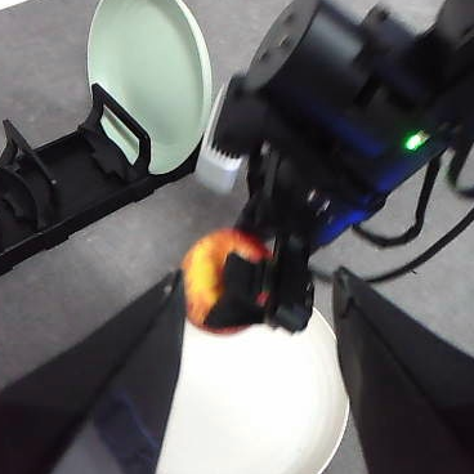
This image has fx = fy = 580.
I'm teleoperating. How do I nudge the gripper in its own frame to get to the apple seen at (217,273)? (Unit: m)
left by 0.026m / down by 0.111m / forward by 0.194m
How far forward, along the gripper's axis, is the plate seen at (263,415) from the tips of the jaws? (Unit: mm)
264mm
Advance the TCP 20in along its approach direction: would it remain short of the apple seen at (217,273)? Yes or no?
no
